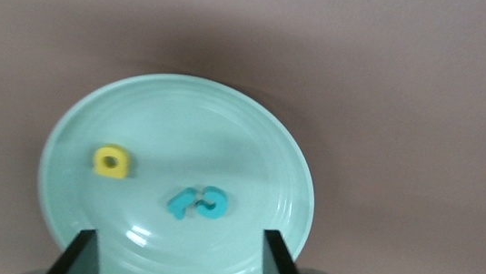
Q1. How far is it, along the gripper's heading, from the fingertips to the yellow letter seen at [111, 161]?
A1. Estimated 10.5 cm.

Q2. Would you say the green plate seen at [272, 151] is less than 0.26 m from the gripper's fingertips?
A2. Yes.

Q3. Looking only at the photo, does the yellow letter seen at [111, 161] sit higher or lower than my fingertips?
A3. In the photo, the yellow letter seen at [111, 161] appears higher than the fingertips.

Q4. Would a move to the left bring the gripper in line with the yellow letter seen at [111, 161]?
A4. Yes.

